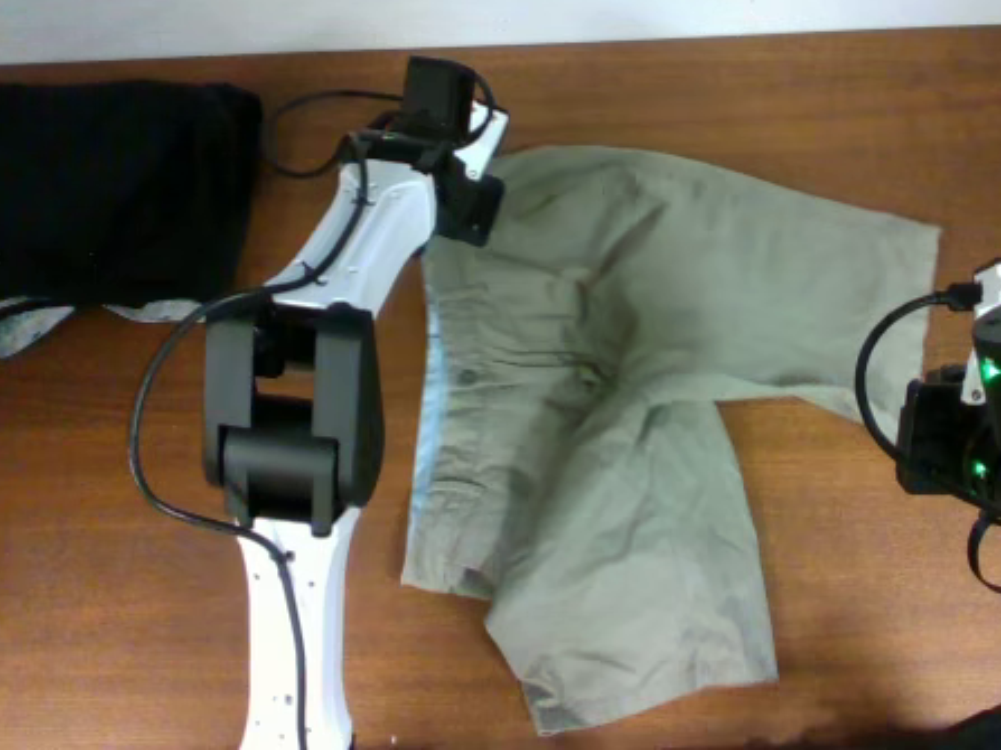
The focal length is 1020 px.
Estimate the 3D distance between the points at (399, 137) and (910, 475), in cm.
43.4
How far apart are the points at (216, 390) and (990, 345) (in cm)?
41.7
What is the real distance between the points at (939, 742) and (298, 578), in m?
0.448
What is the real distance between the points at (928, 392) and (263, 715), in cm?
46.0
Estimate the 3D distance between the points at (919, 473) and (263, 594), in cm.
39.8
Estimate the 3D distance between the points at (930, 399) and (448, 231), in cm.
51.2
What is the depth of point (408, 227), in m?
0.713
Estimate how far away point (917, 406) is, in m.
0.553
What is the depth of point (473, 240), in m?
0.932
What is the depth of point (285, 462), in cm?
59.4
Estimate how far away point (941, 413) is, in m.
0.555
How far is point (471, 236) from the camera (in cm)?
93.2
